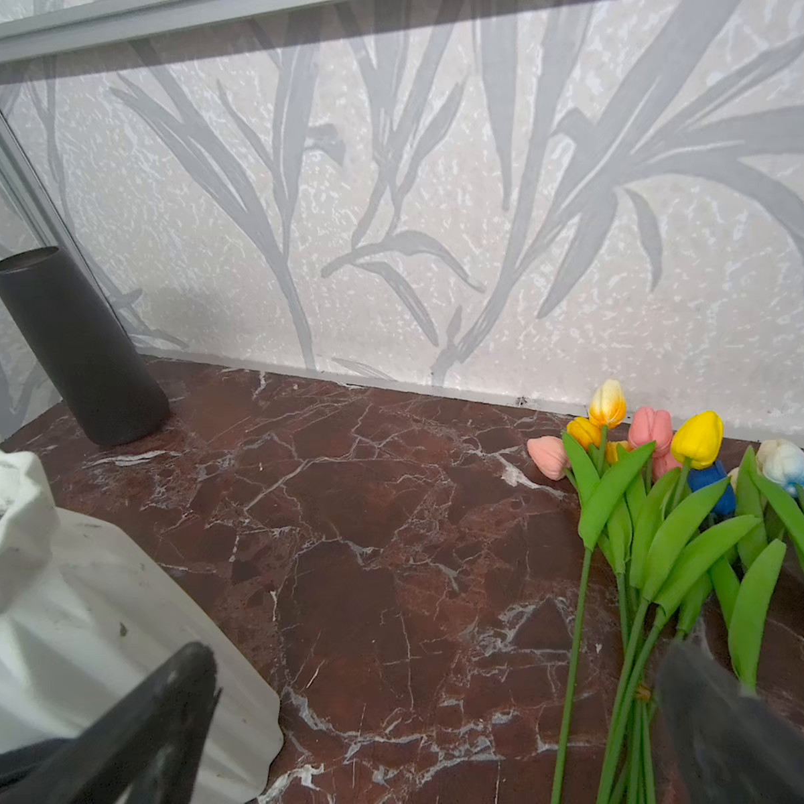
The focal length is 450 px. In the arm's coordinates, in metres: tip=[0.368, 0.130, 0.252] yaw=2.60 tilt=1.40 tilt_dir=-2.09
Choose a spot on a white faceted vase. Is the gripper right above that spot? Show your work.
White faceted vase: pixel (13, 612)
Going straight down, the gripper lands: below the picture
Error right in the picture ~ -0.152 m
Error up in the picture ~ 0.044 m
Picture right, in the arm's axes = (cos(yaw), sin(yaw)) = (cos(2.60), sin(2.60)) = (-0.857, 0.516)
Picture up, in the arm's axes = (-sin(yaw), cos(yaw)) = (-0.516, -0.857)
Move = error right * picture right + error up * picture up = -0.152 * (-0.857, 0.516) + 0.044 * (-0.516, -0.857) = (0.108, -0.116) m
Target = tip + move = (0.368, 0.130) + (0.108, -0.116) = (0.476, 0.014) m
Distance to move = sqrt(0.108**2 + (-0.116)**2) = 0.158 m
Lined up (within 0.02 m)? 0.158 >= 0.02, so no
